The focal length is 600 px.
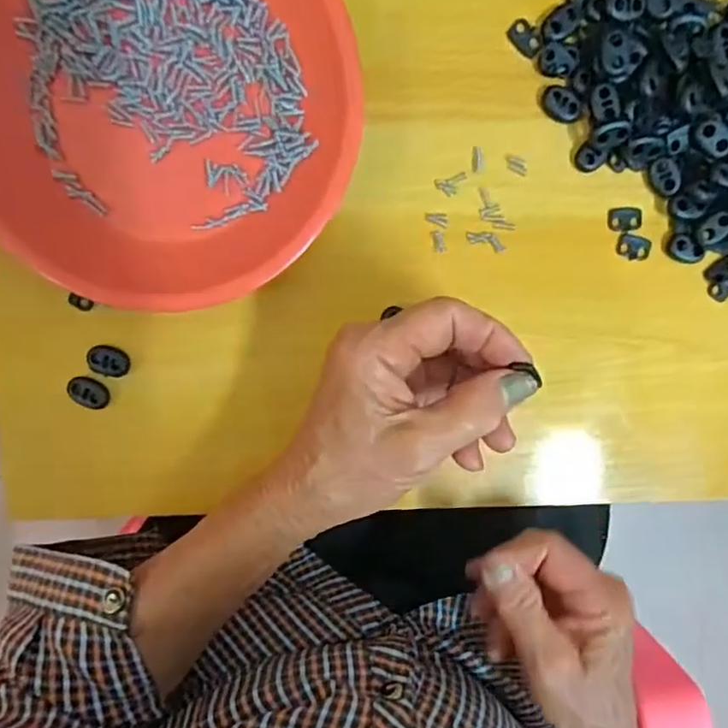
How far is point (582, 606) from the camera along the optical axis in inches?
11.23

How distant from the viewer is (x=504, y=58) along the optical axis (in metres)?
0.332

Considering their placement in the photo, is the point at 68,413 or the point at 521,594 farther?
the point at 68,413

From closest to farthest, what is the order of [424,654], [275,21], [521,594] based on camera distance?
1. [521,594]
2. [275,21]
3. [424,654]

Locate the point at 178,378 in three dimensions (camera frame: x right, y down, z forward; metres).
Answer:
(-0.100, 0.010, 0.326)

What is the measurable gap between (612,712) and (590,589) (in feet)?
0.199

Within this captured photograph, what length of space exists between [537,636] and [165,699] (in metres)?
0.203

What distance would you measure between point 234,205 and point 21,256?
0.108m

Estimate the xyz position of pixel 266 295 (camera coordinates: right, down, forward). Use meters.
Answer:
(-0.053, -0.035, 0.332)

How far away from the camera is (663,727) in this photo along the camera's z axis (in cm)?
38.2

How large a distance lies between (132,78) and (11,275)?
0.116 meters

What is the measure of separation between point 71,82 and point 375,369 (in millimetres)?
215

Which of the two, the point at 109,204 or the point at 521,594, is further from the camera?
the point at 109,204

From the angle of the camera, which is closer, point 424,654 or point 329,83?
point 329,83

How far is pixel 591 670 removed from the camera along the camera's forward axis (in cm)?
27.6

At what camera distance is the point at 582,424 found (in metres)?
0.355

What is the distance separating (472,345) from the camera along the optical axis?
262mm

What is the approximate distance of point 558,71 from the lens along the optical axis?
325 millimetres

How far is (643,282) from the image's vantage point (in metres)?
0.341

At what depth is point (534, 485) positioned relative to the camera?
1.162ft

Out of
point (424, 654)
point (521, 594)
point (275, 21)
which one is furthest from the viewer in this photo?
point (424, 654)

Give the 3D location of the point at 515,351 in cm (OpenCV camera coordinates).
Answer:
(6.7, -0.4, 26.4)
